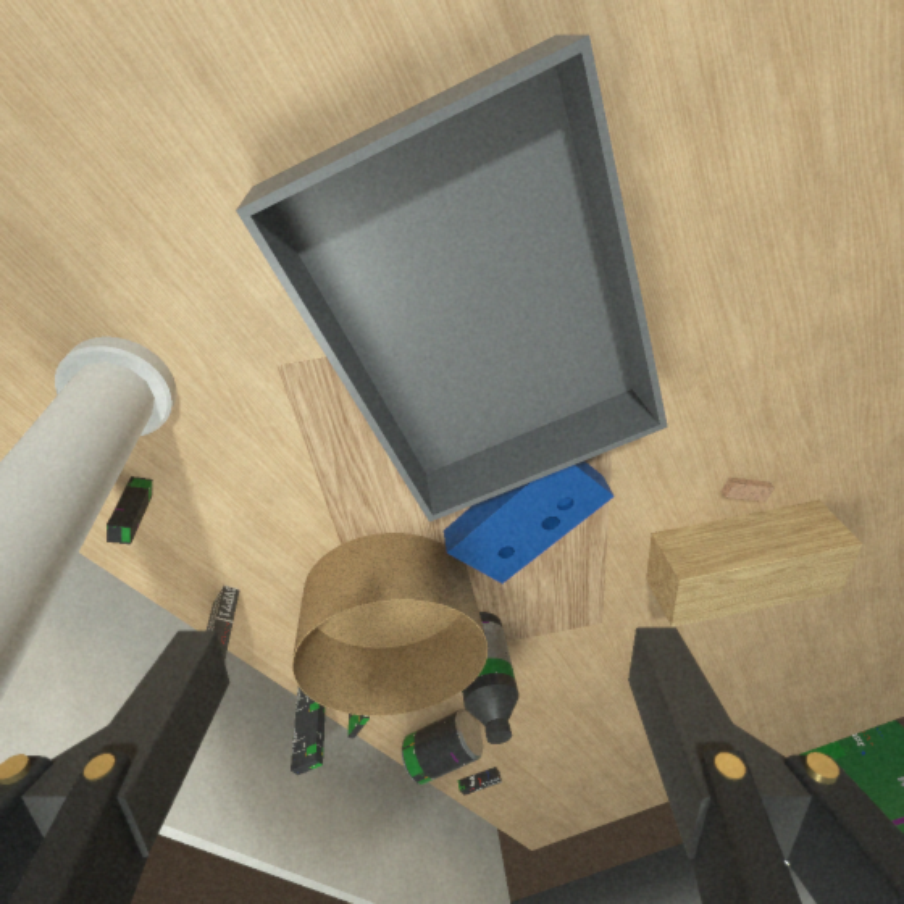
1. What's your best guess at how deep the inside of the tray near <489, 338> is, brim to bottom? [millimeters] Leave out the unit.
65
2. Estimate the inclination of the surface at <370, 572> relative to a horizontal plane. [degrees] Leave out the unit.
87
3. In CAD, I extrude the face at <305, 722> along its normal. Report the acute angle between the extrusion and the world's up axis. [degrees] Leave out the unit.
90
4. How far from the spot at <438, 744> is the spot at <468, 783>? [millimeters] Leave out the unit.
246
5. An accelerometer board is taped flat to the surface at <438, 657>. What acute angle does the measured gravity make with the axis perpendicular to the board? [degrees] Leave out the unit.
87
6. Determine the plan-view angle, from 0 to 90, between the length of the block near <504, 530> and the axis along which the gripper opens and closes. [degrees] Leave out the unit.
45
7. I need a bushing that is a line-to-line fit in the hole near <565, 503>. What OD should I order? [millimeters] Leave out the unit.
19
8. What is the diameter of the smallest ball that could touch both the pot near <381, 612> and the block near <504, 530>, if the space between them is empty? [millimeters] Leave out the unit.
15
